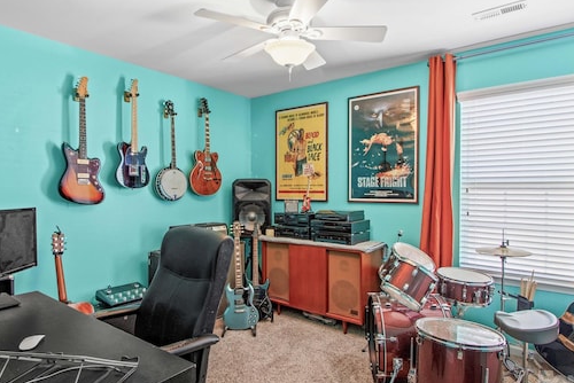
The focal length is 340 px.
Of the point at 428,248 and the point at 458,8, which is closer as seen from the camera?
the point at 458,8

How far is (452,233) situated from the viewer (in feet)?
9.17

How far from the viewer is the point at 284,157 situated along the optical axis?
3.96 metres

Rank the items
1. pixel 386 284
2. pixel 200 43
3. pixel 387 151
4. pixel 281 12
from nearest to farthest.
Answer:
pixel 281 12
pixel 386 284
pixel 200 43
pixel 387 151

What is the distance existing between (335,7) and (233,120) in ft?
7.21

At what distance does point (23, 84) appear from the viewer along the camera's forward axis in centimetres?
248

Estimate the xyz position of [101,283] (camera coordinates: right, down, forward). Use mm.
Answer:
(-1577, 787, 2863)

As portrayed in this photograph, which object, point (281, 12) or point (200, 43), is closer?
point (281, 12)

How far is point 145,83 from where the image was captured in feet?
10.5

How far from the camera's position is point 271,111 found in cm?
408

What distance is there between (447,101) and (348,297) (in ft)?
6.16

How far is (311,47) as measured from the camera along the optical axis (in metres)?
1.96

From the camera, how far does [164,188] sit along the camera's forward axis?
129 inches

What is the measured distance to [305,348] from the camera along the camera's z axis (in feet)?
8.93

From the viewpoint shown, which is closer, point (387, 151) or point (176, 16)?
point (176, 16)

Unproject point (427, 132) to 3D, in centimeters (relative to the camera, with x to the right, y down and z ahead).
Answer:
(121, -51, 288)

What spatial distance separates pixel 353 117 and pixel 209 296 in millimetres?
2486

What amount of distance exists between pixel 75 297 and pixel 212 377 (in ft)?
4.42

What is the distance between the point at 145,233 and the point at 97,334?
2.00m

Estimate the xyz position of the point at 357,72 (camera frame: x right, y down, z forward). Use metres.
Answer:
(0.70, -1.17, 3.32)

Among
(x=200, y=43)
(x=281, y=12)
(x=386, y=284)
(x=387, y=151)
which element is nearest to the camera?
(x=281, y=12)

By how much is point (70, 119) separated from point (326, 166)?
2373 mm

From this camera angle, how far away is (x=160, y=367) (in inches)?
40.1
